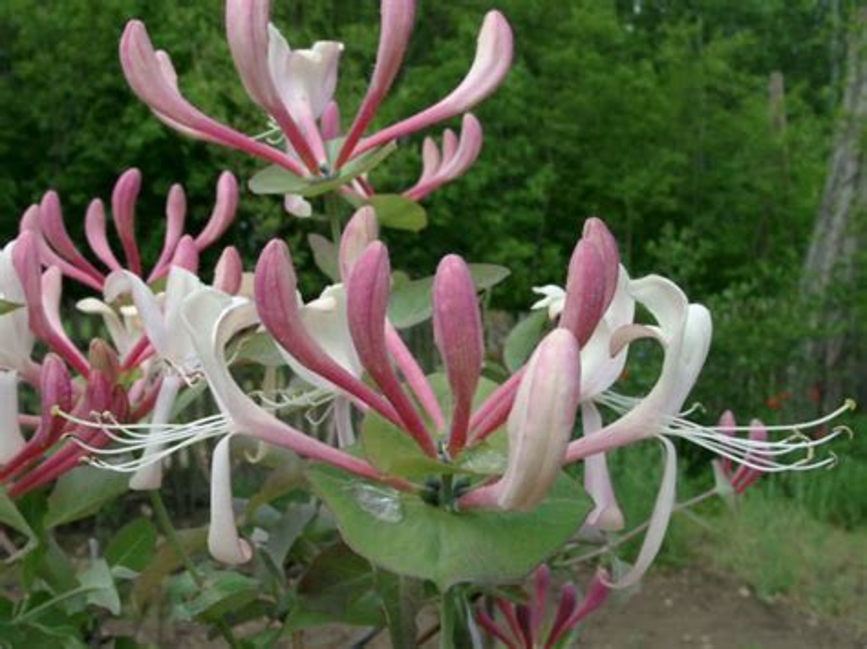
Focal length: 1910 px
- the honeysuckle flower at (x=573, y=315) measured length: 4.7 centimetres.
- the white curled petal at (x=655, y=520) length estimate: 3.2 centimetres.
